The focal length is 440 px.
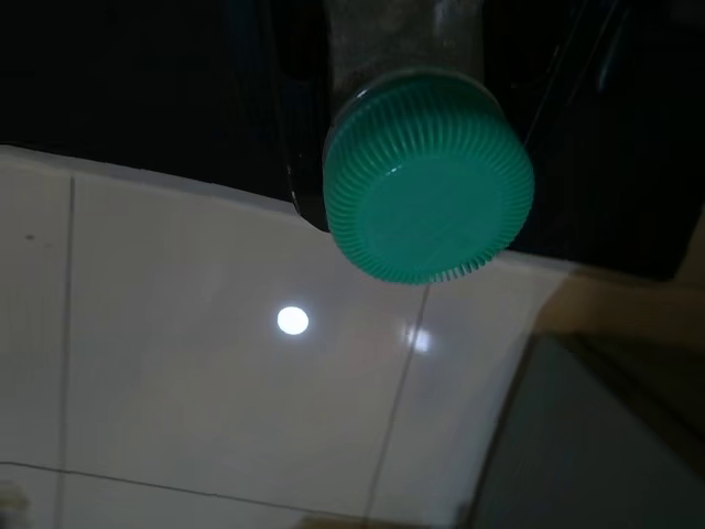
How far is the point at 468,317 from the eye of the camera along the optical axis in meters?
0.730

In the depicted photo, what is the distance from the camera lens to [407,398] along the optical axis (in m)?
0.775

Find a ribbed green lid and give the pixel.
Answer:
[426,182]

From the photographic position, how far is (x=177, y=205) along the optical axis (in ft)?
2.131

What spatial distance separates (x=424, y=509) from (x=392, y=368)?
32.2 centimetres

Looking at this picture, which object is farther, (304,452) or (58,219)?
(304,452)

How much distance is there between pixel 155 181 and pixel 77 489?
59.5cm

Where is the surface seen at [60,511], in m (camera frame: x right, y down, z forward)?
(-0.546, 0.445, 0.807)

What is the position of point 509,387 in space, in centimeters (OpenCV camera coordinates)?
(27.8, 20.4, 77.8)

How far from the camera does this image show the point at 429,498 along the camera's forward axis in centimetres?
84.6

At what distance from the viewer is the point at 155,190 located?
2.104 feet

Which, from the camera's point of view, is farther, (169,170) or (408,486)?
(408,486)

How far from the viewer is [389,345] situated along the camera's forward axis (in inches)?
29.12

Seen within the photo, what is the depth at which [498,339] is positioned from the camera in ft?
2.447

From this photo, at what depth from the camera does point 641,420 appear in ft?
1.519

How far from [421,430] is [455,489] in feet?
0.517

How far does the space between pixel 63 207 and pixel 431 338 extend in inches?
23.88
